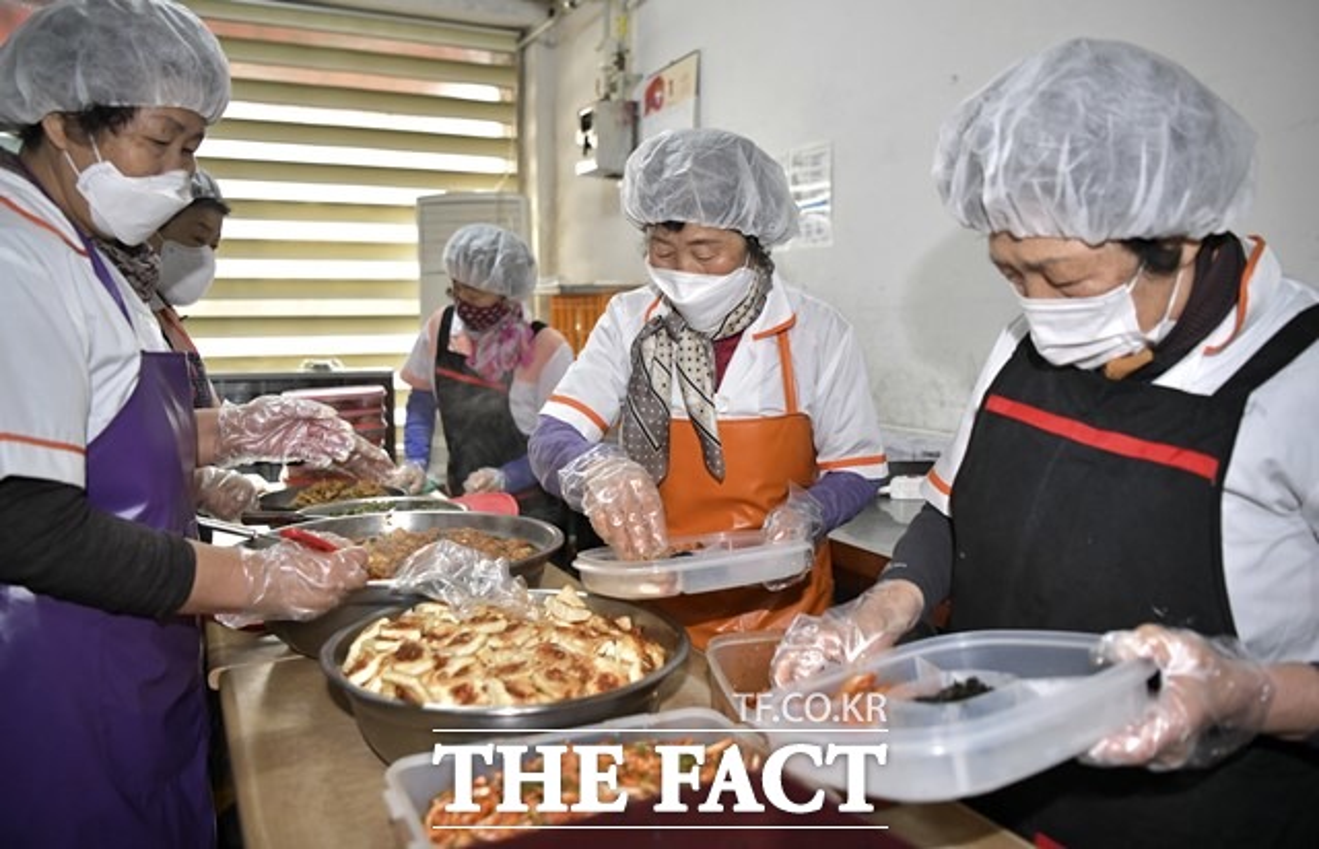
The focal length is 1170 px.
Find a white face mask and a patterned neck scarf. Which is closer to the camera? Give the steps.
White face mask: pixel (1093, 326), depth ≈ 121.9 cm
Patterned neck scarf: pixel (689, 382), depth ≈ 194.6 cm
Compare the depths: 121.9 < 194.6
Closer: white face mask
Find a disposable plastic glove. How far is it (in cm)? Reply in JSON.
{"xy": [1188, 699], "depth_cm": 98.6}
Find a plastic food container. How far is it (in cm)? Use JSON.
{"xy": [967, 730], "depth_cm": 93.1}
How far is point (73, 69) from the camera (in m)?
1.399
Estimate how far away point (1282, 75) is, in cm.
176.4
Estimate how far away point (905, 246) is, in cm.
258.6
